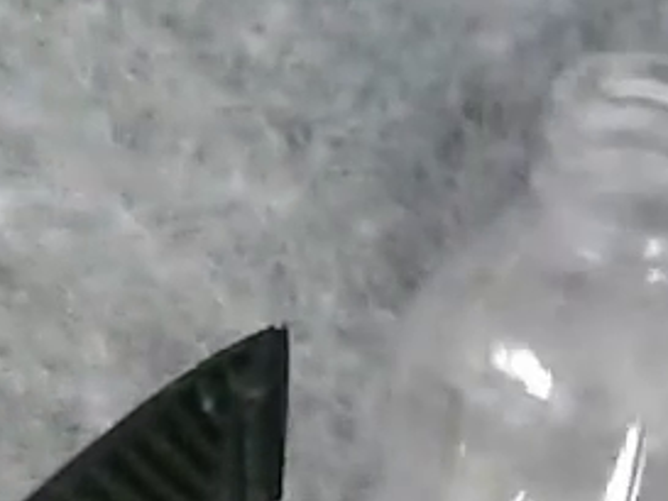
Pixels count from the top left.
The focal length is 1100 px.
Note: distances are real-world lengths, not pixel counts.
how far is it the point at [551, 6] to the point at [571, 384] -> ~0.041 meters
Find the depth of the point at [365, 360]. -> ~0.138 meters
What's the depth to the point at [196, 490]? -> ~0.107 meters
Tell me the distance between the camera and the point at [571, 384]. -> ~0.120 meters
Depth reading at the point at [422, 54]? -> ~0.119 meters
